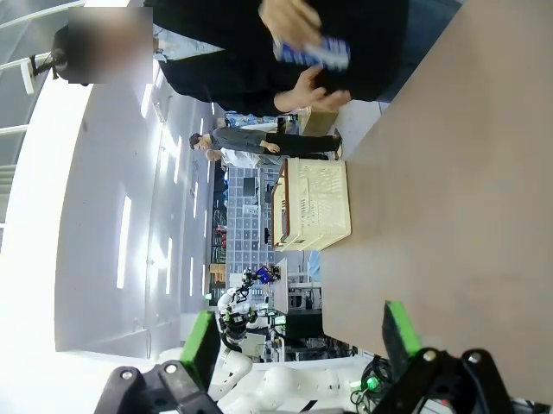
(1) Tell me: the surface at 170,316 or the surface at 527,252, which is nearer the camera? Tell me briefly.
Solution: I'd say the surface at 527,252.
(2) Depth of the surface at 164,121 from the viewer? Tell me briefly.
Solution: The surface at 164,121 sits about 4.80 metres away.
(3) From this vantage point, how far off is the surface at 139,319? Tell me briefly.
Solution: It's 3.45 metres away.
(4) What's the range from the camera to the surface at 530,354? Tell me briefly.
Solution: It's 0.25 metres away.
